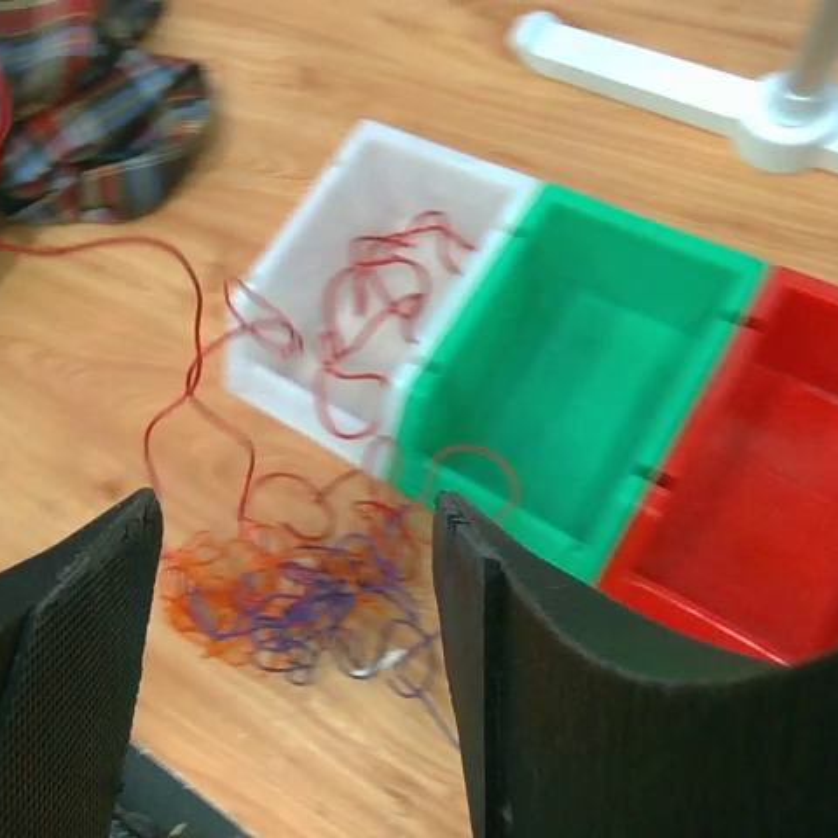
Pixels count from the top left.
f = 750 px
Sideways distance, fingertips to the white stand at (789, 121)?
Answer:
274 mm to the right
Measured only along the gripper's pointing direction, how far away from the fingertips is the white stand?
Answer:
Approx. 331 mm
